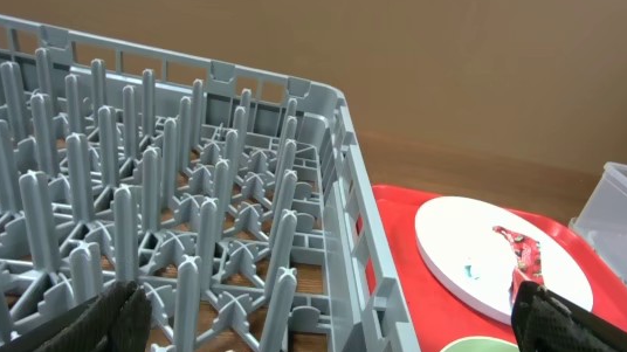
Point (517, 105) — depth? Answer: Approximately 0.630 m.
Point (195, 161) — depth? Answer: Approximately 0.416 m.
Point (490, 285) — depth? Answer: Approximately 0.363 m.
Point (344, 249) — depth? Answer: Approximately 0.288 m.
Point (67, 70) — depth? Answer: Approximately 0.451 m.
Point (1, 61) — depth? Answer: Approximately 0.445 m.
